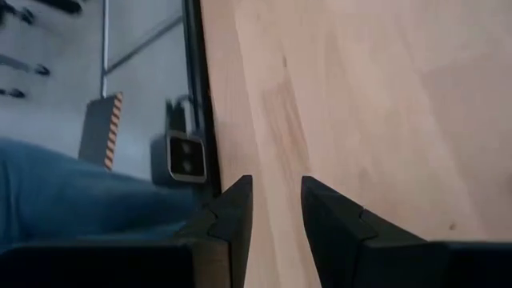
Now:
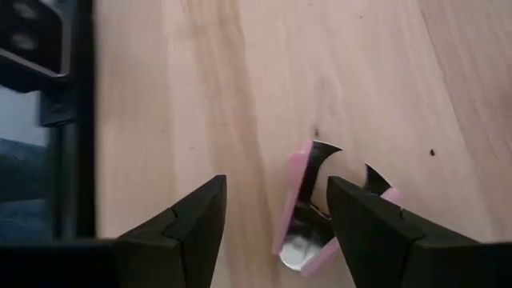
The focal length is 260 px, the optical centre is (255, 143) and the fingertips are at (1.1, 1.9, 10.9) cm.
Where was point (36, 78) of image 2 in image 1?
[191, 183]
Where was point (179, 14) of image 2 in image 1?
[264, 130]
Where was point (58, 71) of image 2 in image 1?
[203, 176]
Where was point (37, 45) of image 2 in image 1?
[191, 165]
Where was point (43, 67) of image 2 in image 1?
[195, 177]
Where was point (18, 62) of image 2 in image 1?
[185, 178]
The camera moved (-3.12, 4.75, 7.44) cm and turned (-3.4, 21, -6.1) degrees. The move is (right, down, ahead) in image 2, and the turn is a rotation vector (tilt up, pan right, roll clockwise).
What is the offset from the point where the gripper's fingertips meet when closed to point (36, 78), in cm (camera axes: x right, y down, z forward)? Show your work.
Same point in image 1: (191, 183)
Lens distortion: small
With the camera's turn undone = (191, 183) rotated by (3.4, -21, 6.1) degrees = (71, 159)
Parallax in y = 159 - 78 = 81 px
Pixels from centre = 159 - 143 = 16 px
Depth = (focal length * move down - pixels from centre * move ahead) / parallax = (260 * 4.75 - 16 * 7.44) / 81 = (1235 - 119.04) / 81 = 1115.96 / 81 = 13.8 cm
Right of the camera: about -11.8 cm
Down from the camera: about -3.5 cm
Offset = (right, down, depth) - fingertips = (-11.8, -3.5, 13.8) - (1.1, 1.9, 10.9) = (-12.9, -5.4, 2.9) cm
Would the fingertips close on that exact spot? no
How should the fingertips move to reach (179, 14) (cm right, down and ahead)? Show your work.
Same point in image 1: (264, 130)
Lens distortion: small
With the camera's turn undone = (264, 130) rotated by (3.4, -21, 6.1) degrees = (168, 109)
Parallax in y = 109 - 14 = 95 px
Pixels from centre = 109 - 143 = -34 px
Depth = (focal length * move down - pixels from centre * move ahead) / parallax = (260 * 4.75 - (-34) * 7.44) / 95 = (1235 - (-252.96)) / 95 = 1487.96 / 95 = 15.7 cm
Right of the camera = (x - centre x) * depth / focal length = (179 - 255) * 15.7 / 260 = -4.6 cm
Down from the camera = (y - centre y) * depth / focal length = (14 - 143) * 15.7 / 260 = -7.8 cm
Offset = (right, down, depth) - fingertips = (-4.6, -7.8, 15.7) - (1.1, 1.9, 10.9) = (-5.7, -9.7, 4.8) cm
Would the fingertips close on that exact spot? no
